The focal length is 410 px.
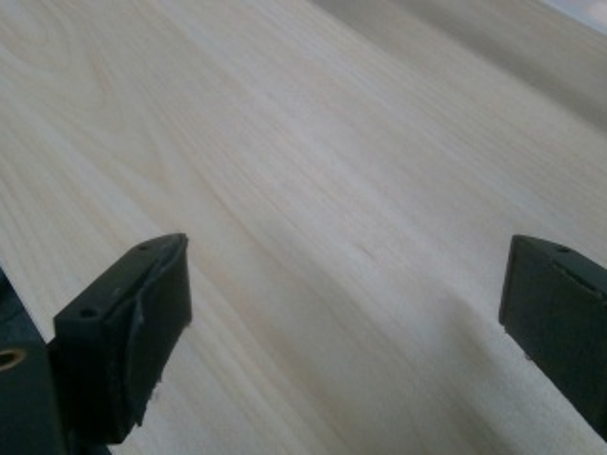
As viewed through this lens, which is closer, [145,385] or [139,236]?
[145,385]

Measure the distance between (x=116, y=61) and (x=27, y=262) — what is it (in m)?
0.09

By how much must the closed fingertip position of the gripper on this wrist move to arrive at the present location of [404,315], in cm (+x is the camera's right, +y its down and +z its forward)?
(2.0, 2.0, 0.9)

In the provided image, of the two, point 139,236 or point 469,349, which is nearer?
point 469,349

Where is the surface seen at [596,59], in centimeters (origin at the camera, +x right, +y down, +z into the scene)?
(10.6, -6.1, 14.7)

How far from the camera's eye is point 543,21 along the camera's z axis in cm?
15.6

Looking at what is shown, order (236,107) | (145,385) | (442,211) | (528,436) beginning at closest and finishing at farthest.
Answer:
1. (145,385)
2. (528,436)
3. (442,211)
4. (236,107)

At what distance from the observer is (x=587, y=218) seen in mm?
126

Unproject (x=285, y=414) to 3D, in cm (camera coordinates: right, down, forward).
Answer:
(-0.5, 5.3, 11.6)

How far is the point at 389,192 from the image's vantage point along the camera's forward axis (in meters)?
0.14

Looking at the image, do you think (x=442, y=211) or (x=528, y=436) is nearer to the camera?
(x=528, y=436)

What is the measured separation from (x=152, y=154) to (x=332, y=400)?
10.6cm

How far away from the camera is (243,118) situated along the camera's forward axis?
0.508ft

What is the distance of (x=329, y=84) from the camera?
0.16 meters

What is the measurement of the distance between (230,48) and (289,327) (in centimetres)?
11.5

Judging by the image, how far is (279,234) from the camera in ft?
0.45

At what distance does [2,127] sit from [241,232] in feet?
0.37

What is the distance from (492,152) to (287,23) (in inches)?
3.83

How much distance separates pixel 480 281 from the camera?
12.3 centimetres

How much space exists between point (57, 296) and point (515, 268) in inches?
5.38

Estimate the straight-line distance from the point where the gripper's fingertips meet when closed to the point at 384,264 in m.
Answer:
0.02

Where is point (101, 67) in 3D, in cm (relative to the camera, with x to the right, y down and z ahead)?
(-8.5, -6.7, 17.3)

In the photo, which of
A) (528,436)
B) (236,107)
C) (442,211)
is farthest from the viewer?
(236,107)

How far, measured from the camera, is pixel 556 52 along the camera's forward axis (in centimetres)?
15.0

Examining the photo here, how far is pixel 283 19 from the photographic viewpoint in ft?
0.56

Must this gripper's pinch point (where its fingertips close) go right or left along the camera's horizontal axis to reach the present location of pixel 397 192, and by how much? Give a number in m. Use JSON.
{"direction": "right", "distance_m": 0.021}

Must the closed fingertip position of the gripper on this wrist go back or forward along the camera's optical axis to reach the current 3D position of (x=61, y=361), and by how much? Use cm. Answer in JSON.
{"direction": "back", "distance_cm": 5.0}
